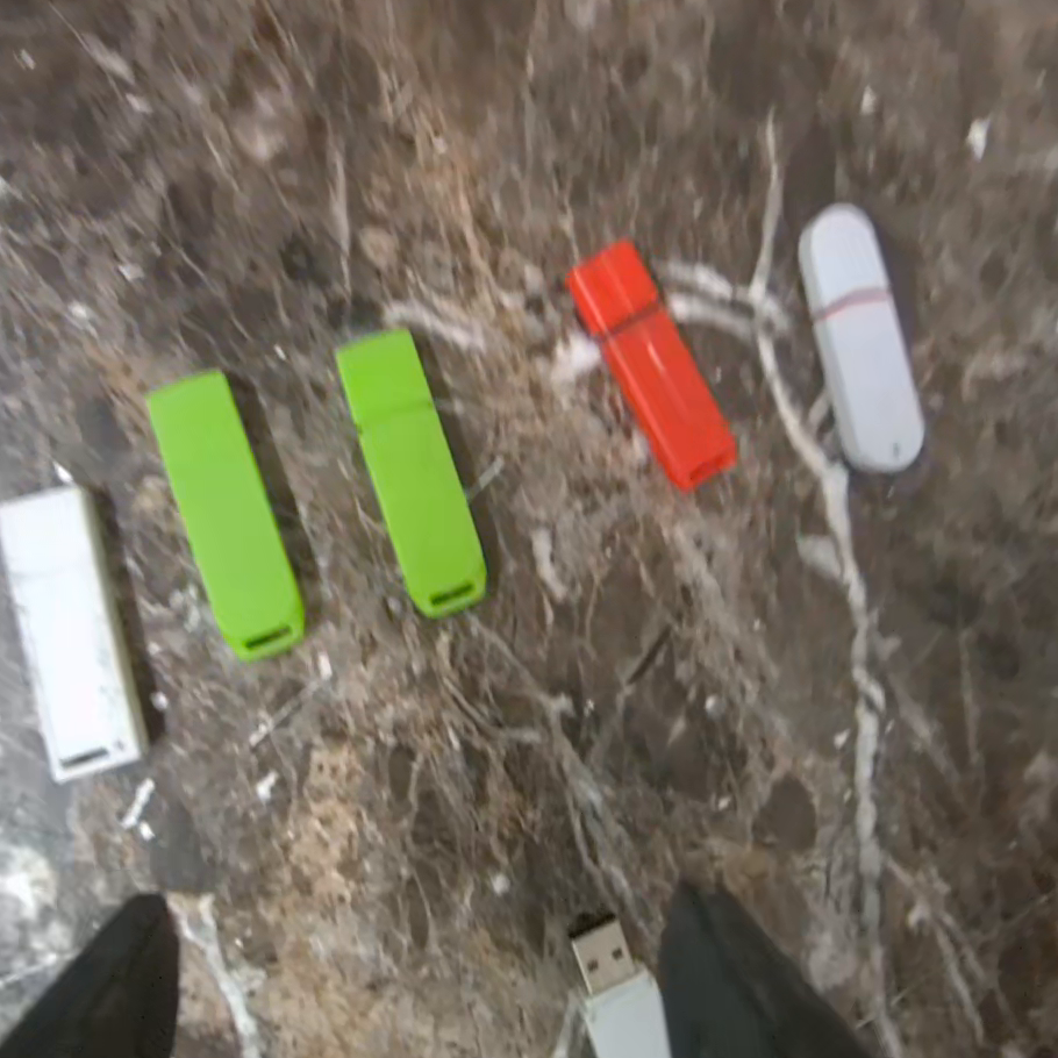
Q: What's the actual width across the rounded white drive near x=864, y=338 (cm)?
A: About 2.1 cm
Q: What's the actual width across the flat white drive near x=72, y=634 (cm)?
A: About 2.0 cm
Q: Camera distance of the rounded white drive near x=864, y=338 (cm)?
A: About 18.8 cm
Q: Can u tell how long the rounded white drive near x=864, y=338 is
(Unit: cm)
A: About 6.2 cm
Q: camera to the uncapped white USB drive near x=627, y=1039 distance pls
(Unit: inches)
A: About 6.8 in
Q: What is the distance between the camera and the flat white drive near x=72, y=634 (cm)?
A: About 16.5 cm
